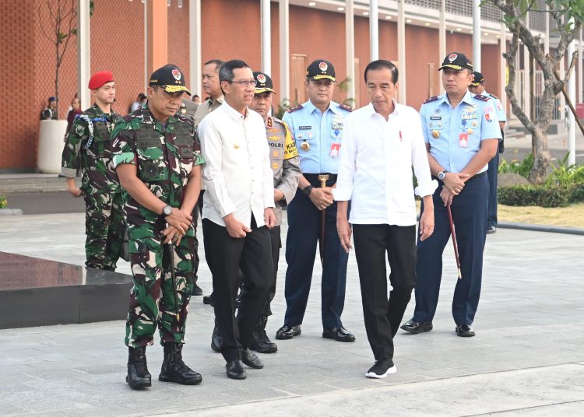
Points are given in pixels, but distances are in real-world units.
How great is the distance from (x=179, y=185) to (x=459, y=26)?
4042 centimetres

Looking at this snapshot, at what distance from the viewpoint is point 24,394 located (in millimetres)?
6461

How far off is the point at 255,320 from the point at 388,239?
941 millimetres

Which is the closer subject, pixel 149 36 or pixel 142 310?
pixel 142 310

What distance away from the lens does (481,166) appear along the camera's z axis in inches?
336

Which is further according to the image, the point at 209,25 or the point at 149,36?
the point at 209,25

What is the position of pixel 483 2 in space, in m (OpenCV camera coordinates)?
(3.05, -3.28, 18.98)

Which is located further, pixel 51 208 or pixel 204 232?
pixel 51 208

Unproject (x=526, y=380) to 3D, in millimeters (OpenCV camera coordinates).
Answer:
(1339, 979, 6809)

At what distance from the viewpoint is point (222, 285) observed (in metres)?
7.02

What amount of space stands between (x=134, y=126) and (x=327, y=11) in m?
33.2

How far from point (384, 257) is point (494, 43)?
158 feet

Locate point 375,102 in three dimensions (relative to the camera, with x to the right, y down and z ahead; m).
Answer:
(0.51, -0.64, 7.21)

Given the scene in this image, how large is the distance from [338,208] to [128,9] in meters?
24.3

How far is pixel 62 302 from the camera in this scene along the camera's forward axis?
880 cm

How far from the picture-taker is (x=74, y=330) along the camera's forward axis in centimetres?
859

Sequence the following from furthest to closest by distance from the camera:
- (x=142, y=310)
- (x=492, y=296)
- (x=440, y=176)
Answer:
1. (x=492, y=296)
2. (x=440, y=176)
3. (x=142, y=310)

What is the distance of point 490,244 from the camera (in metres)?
14.4

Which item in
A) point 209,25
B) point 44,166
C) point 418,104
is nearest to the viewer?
point 44,166

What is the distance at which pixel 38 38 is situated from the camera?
27719 millimetres

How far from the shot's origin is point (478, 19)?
23.4m

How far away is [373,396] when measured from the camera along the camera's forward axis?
643 cm

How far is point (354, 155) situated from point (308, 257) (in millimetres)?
1280
